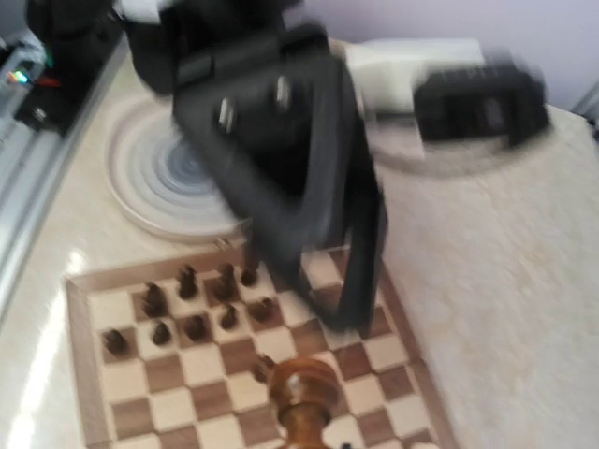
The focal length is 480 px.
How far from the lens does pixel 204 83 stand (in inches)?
6.95

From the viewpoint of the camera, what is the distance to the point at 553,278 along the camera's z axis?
523 millimetres

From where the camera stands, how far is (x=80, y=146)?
18.67 inches

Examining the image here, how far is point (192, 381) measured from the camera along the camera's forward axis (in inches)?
14.10

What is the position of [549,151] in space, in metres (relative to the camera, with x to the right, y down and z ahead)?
(0.371, -0.107, 0.642)

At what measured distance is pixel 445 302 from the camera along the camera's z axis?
1.558 feet

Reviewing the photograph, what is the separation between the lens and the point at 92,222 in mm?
434

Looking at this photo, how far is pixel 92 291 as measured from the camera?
377mm

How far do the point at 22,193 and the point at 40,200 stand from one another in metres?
0.021

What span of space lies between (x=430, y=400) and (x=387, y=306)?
9.3 cm

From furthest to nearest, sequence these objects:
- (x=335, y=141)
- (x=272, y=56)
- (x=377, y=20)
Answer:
(x=377, y=20) → (x=272, y=56) → (x=335, y=141)

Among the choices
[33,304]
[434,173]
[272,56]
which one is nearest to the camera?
[272,56]

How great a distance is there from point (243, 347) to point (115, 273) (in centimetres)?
12.5

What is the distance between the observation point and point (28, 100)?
47.1 centimetres

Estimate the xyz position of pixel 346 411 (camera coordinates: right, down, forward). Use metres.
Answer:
(0.042, 0.152, 0.372)

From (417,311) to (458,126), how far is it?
305 millimetres

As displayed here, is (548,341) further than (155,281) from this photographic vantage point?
Yes

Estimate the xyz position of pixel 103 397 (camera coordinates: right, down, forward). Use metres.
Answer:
(-0.145, 0.131, 0.336)

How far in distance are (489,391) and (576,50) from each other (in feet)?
1.829

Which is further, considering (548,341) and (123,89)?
(123,89)

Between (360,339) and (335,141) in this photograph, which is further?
(360,339)

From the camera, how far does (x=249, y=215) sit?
0.467 ft

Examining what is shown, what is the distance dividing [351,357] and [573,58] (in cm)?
61.9
